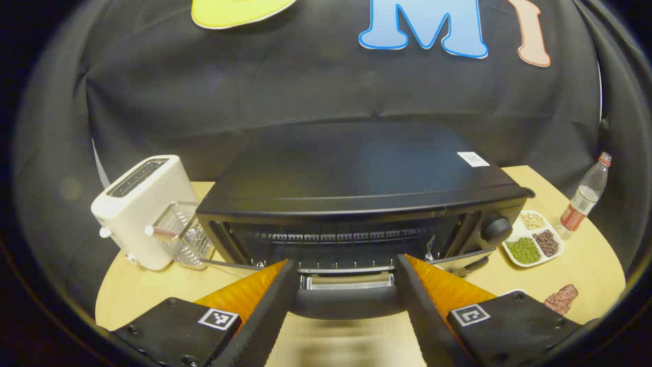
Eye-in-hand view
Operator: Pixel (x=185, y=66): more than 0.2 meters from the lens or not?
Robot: Yes
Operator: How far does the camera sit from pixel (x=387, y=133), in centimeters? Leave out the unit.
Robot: 31.2
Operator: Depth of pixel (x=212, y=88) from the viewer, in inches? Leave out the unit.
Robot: 16.7
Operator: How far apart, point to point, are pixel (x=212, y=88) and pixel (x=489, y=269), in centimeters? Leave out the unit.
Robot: 70.2
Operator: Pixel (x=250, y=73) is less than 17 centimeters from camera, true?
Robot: No
